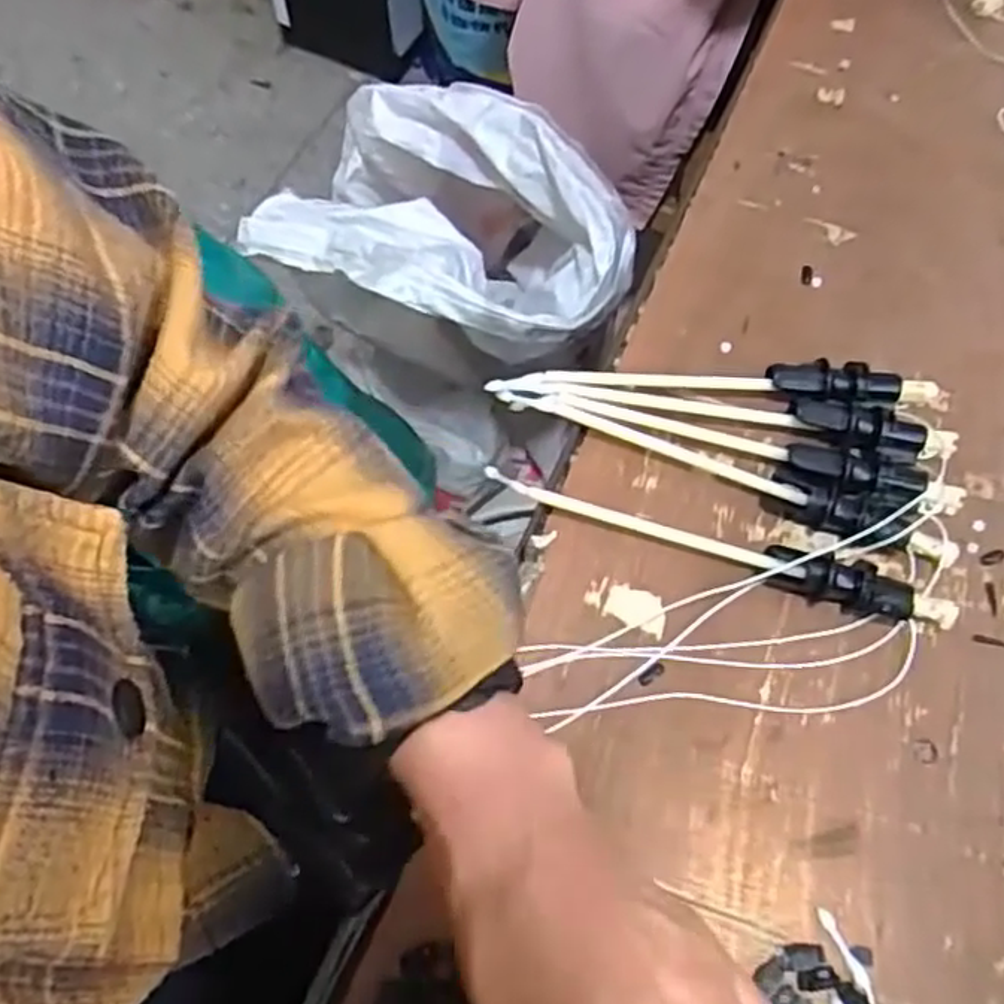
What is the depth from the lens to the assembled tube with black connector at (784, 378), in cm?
46.3
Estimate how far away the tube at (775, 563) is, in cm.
42.1
